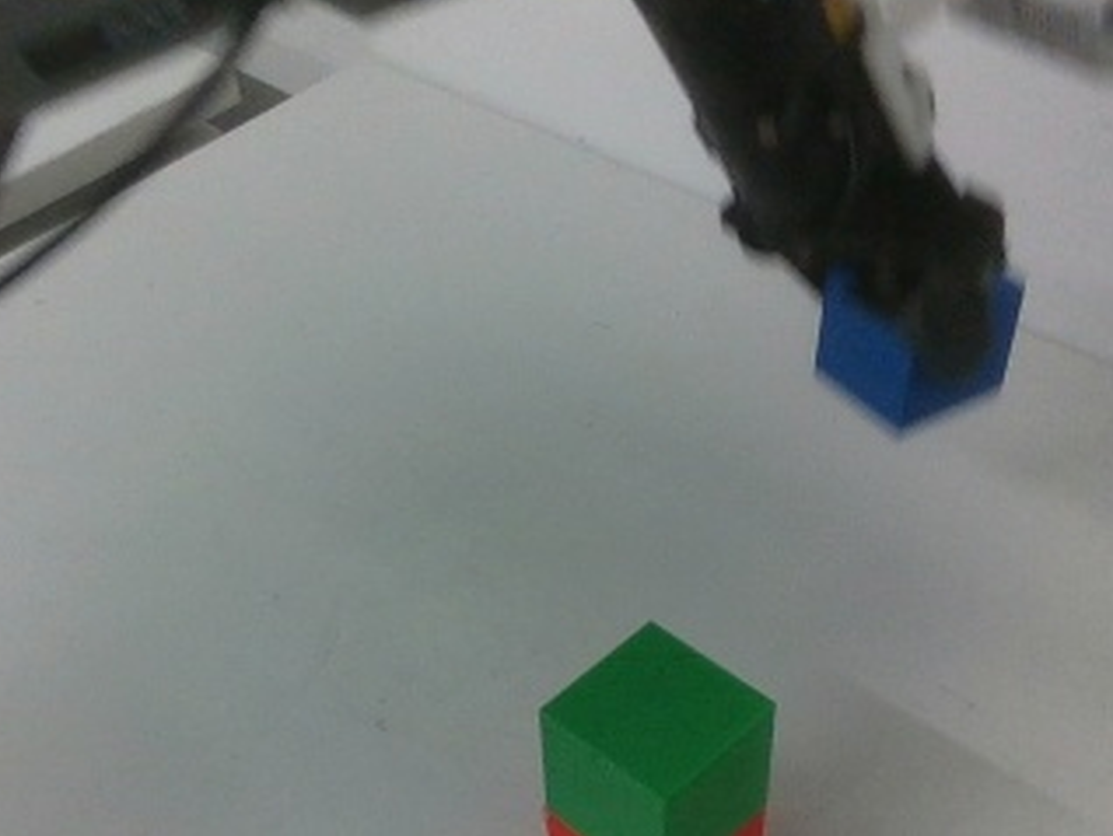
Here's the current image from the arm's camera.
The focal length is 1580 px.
Is the green cube's width under 10 centimetres? Reply YES or NO.
YES
